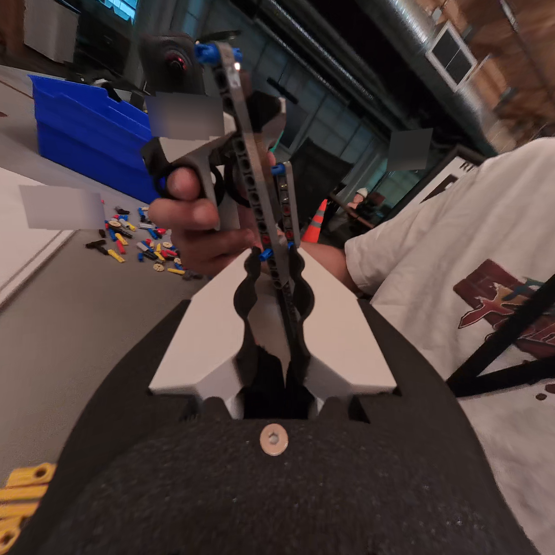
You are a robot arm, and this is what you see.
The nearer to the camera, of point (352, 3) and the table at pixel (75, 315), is the table at pixel (75, 315).
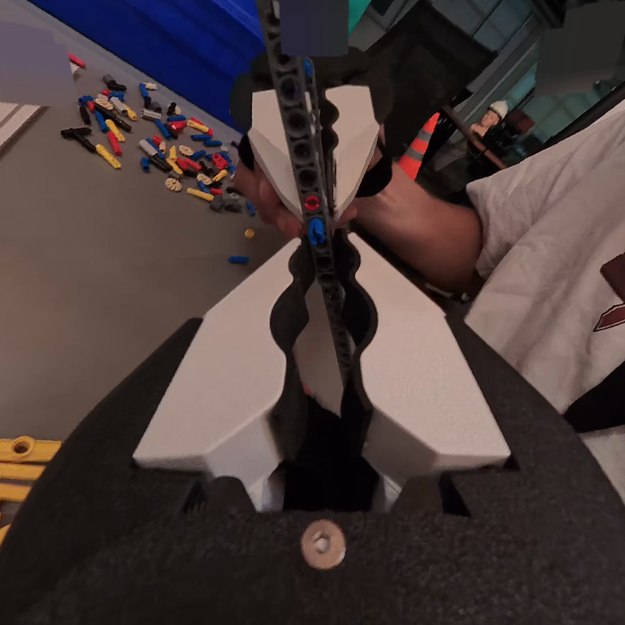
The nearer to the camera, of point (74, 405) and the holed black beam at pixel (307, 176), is the holed black beam at pixel (307, 176).
